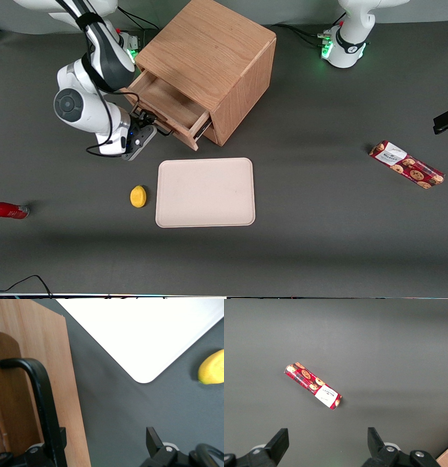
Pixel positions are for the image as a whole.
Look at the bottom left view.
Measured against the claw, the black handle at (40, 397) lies left.
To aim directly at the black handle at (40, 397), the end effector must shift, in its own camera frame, up.
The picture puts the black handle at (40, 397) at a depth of 100 mm.
